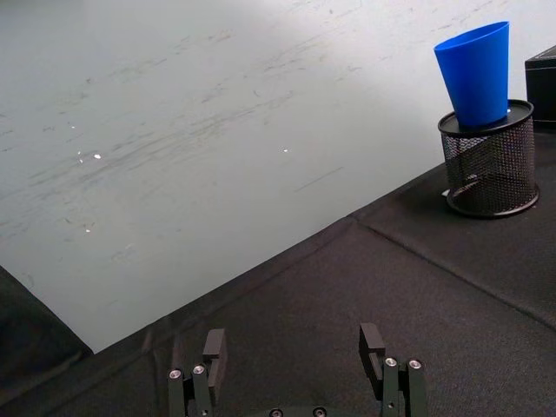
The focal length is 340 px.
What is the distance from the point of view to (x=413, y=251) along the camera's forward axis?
35.5 cm

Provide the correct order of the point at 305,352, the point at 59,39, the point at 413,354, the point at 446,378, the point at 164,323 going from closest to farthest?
the point at 446,378 < the point at 413,354 < the point at 305,352 < the point at 164,323 < the point at 59,39

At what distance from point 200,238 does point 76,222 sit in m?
0.227

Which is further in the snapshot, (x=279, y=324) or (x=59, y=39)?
(x=59, y=39)

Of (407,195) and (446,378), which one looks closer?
(446,378)

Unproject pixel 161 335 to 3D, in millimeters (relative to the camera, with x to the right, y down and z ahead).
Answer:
(-135, 151, 389)

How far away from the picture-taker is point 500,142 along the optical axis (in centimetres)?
31.7

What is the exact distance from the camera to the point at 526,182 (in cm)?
33.8

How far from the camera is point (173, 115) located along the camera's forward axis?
0.615m

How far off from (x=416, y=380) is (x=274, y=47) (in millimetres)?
616

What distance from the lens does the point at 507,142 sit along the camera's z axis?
1.041 ft

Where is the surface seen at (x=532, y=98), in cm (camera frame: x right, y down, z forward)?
(36.2, -14.9, 48.3)

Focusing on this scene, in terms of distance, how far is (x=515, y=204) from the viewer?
0.345 m

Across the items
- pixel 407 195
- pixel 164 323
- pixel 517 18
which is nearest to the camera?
pixel 164 323

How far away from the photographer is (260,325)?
345 mm

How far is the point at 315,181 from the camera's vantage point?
29.19 inches

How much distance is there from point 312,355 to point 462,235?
0.195 meters

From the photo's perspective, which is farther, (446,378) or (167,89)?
(167,89)

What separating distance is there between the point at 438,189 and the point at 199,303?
334mm

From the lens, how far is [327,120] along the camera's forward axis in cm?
70.7

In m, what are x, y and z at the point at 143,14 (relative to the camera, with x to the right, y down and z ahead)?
(-0.222, -0.309, 0.555)

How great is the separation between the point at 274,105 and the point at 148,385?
510 mm

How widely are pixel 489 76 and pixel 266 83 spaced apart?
416 millimetres
